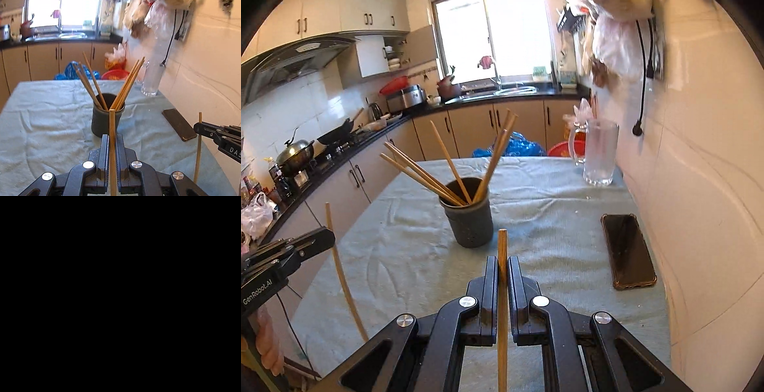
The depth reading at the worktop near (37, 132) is 13 inches.
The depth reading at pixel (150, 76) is 23 inches.
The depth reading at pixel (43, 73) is 54 inches.
